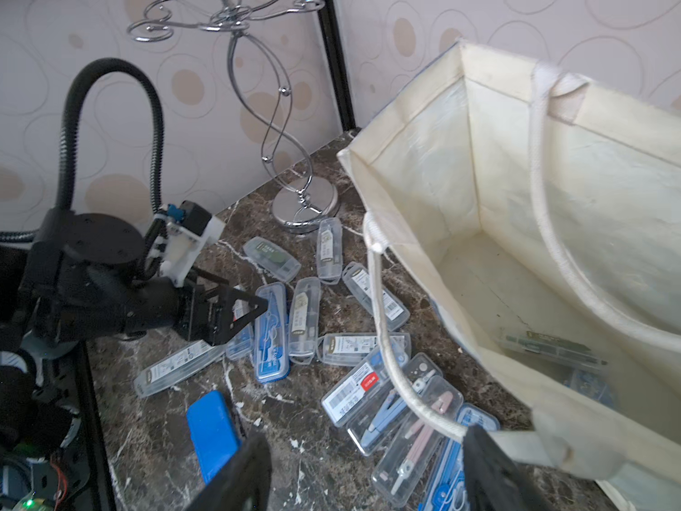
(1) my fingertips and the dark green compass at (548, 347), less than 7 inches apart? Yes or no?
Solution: no
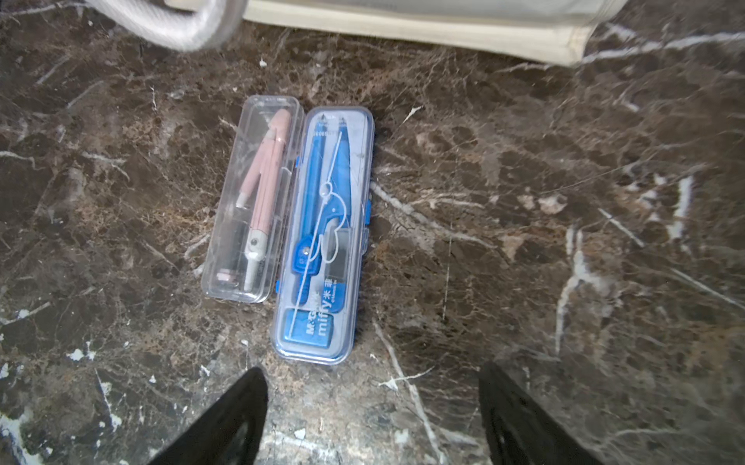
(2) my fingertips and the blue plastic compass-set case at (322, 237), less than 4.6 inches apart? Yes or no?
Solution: yes
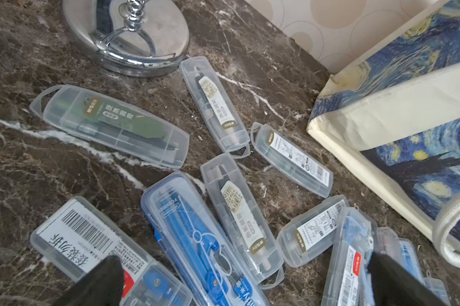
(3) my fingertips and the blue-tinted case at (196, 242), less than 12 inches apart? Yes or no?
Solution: yes
